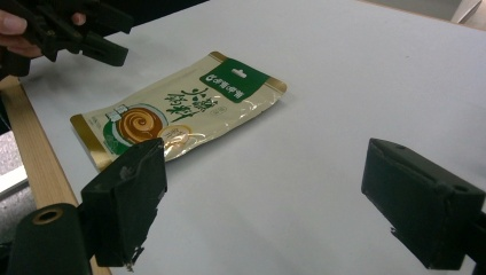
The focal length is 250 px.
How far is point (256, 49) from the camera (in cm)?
33.6
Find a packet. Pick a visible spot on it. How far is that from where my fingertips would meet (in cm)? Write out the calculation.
Where the fingertips would meet: pixel (262, 151), depth ~ 11.2 cm
Packet: pixel (197, 103), depth ~ 25.5 cm
Ahead = object depth - fingertip depth = 25.5 - 11.2 = 14.3 cm
Right of the fingertips ~ -5.5 cm
Down from the fingertips ~ -4.1 cm
Straight-line distance = sqrt(ahead**2 + right**2 + down**2) = sqrt(14.3**2 + (-5.5)**2 + (-4.1)**2) = 15.9 cm
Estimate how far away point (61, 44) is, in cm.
23.3
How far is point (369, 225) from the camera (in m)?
0.17
